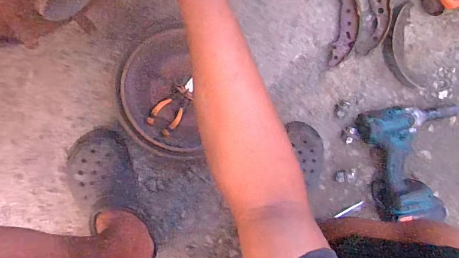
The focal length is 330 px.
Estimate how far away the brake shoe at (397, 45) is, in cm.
68.9
